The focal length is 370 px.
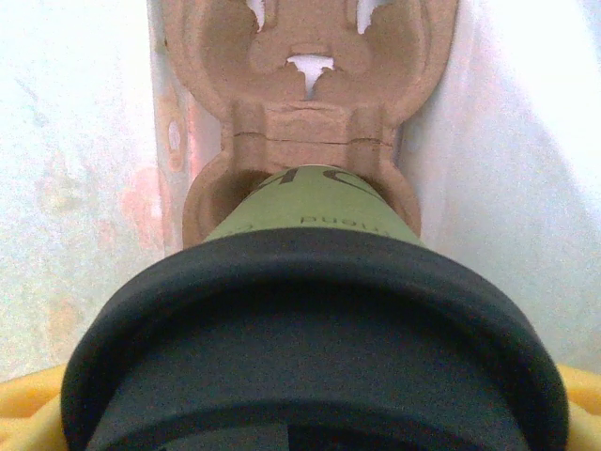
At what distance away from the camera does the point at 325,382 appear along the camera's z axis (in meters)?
0.044

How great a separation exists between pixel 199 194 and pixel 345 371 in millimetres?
134

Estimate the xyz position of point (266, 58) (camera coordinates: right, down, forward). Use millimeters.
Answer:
(-15, -73, 156)

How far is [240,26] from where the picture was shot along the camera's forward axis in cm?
14.9

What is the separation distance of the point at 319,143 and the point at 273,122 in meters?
0.021

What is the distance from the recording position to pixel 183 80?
15.0 cm

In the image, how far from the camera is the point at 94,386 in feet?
0.212

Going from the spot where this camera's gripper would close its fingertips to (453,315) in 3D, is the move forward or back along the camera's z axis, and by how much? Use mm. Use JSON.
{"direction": "back", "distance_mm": 37}

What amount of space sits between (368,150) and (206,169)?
0.071 m

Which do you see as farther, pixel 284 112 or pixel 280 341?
pixel 284 112

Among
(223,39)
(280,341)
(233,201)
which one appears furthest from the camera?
(233,201)

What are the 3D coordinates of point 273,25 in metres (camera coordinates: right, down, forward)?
(-0.012, -0.084, 0.150)

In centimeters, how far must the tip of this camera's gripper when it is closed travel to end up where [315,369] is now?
5.1

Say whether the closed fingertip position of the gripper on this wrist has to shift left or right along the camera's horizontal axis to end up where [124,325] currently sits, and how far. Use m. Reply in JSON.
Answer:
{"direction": "left", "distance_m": 0.029}

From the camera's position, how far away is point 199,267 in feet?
0.179

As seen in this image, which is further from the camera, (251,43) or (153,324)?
(251,43)

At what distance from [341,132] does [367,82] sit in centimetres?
2.4

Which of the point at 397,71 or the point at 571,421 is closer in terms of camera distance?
the point at 571,421

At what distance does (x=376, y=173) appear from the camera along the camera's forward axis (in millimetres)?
159

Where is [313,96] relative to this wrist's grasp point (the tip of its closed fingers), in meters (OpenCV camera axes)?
(0.003, -0.091, 0.063)

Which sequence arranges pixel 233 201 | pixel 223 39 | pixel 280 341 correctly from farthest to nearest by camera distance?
pixel 233 201 → pixel 223 39 → pixel 280 341

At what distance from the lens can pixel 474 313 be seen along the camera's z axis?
0.055m

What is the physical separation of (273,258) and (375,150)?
0.383 ft

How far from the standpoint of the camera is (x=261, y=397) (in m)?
0.044

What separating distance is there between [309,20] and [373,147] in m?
0.058

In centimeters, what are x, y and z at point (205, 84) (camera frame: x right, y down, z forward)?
(-4.0, -5.9, 15.0)

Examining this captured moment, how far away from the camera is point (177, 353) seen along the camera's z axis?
0.173 ft
